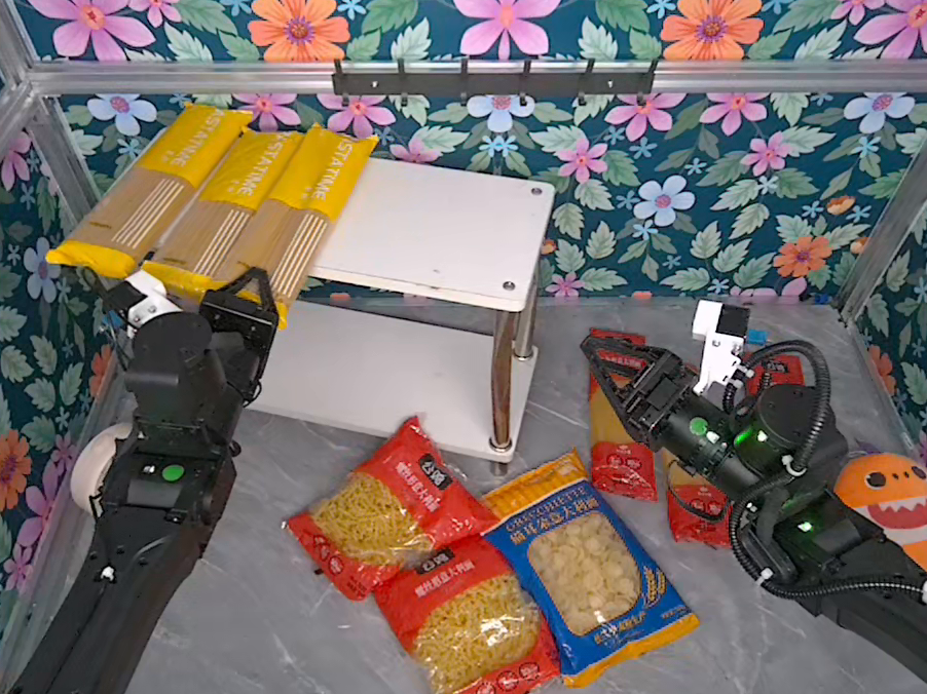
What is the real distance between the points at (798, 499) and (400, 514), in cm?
49.6
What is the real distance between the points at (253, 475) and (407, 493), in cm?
23.7
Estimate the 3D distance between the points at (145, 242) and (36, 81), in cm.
34.4
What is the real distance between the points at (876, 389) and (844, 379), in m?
0.113
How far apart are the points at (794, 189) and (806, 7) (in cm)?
28.1
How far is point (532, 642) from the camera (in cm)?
83.2
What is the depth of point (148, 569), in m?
0.510
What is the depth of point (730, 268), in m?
1.218
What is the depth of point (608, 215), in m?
1.140
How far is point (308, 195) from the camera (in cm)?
81.3
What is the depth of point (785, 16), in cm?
90.2
